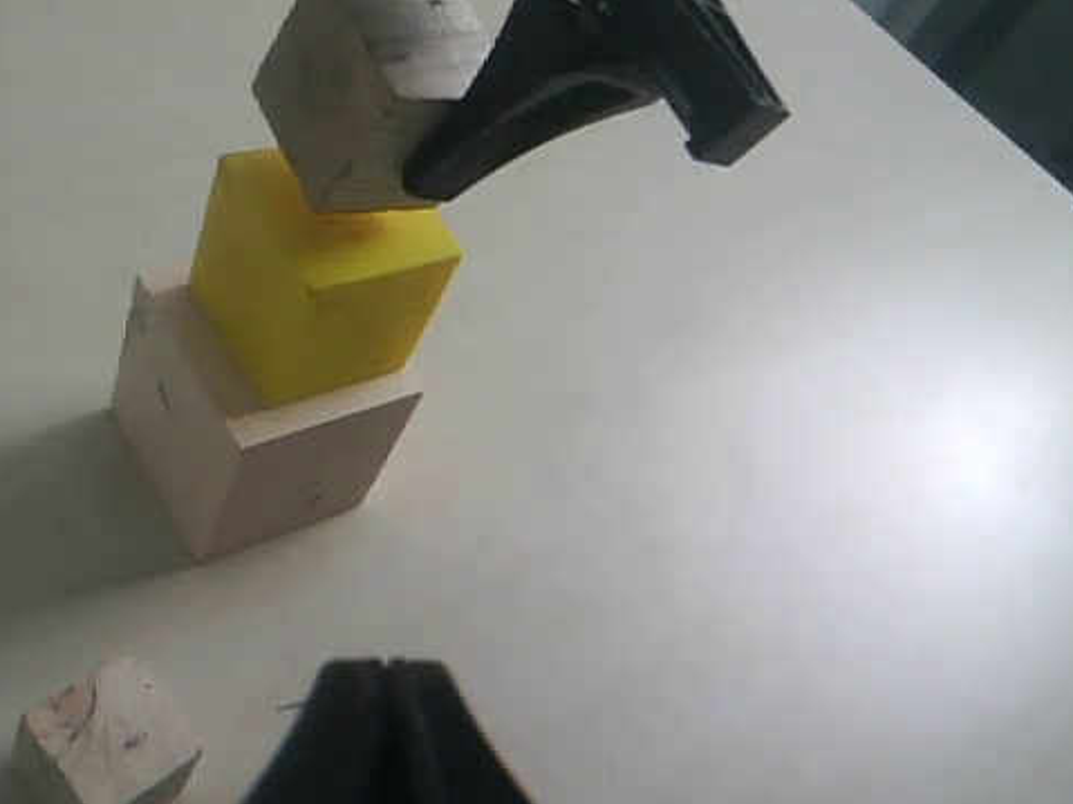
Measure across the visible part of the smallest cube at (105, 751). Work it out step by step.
True size ≈ 5.1 cm
Edge pixels: (37, 799), (174, 705)
Apparent size = sqrt((174 - 37)^2 + (799 - 705)^2) = 166 px
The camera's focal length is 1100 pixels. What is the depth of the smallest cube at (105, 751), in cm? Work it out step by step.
Depth = focal length * true size / apparent size = 1100 * 5.1 / 166 = 33.8 cm
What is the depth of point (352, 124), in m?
0.296
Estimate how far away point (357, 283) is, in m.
0.334
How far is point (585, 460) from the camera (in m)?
0.517
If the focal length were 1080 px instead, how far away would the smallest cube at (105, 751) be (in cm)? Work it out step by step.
Depth = focal length * true size / apparent size = 1080 * 5.1 / 166 = 33.2 cm
